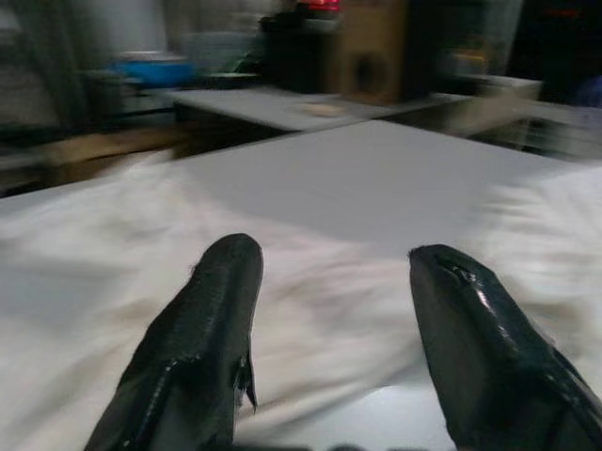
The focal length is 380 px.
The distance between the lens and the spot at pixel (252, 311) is 9.0cm.
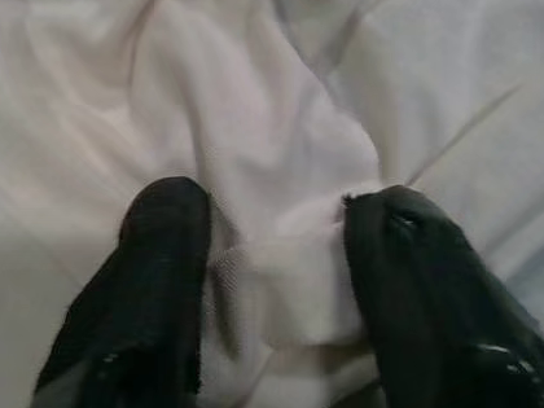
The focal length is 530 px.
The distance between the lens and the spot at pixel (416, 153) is 10.9cm.
